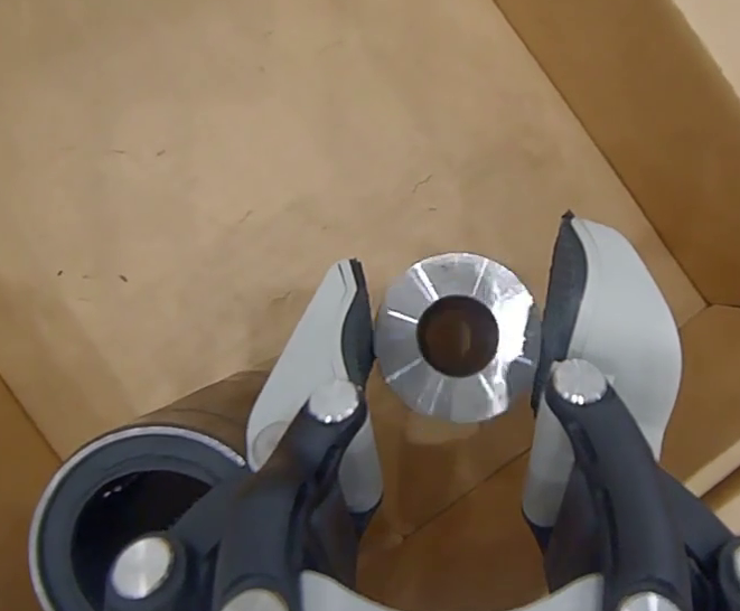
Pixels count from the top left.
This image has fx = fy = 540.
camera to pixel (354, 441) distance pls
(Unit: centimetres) 9.3 cm.
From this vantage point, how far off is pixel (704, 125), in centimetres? 11.3 cm.
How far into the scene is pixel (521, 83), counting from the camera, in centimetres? 16.6 cm.
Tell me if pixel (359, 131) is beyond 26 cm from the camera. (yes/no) No.
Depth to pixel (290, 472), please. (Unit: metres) 0.083 m.
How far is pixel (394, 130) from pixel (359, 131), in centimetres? 1.1 cm.
